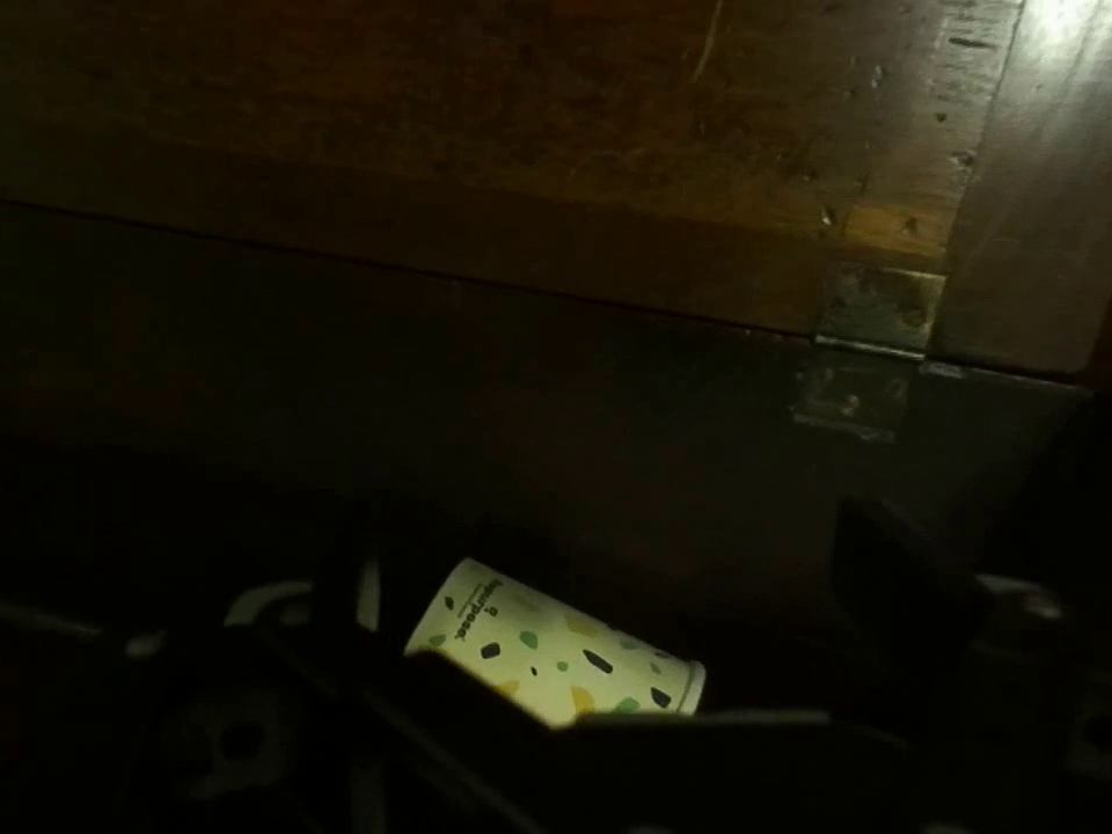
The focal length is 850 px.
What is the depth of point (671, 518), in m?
0.381
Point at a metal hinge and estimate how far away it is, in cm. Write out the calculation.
Pixel: (870, 343)
Opposite edges: (843, 430), (891, 269)
Apparent span = √((891 - 843)² + (430 - 269)²) = 168 px
True span ≈ 6.7 cm
Distance from the camera = focal length · true span / apparent span = 850 · 6.7 / 168 = 33.9 cm
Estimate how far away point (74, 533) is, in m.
0.466
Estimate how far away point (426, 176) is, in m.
0.362
